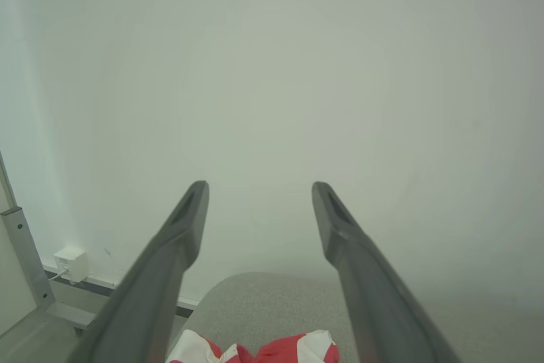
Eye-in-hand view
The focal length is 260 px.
The depth of the small white box seen at 71,259 relative to the garment seen at 310,347, from the camera's perspective: farther.
Horizontal move in the image needed to bring the small white box seen at 71,259 to the garment seen at 310,347: right.
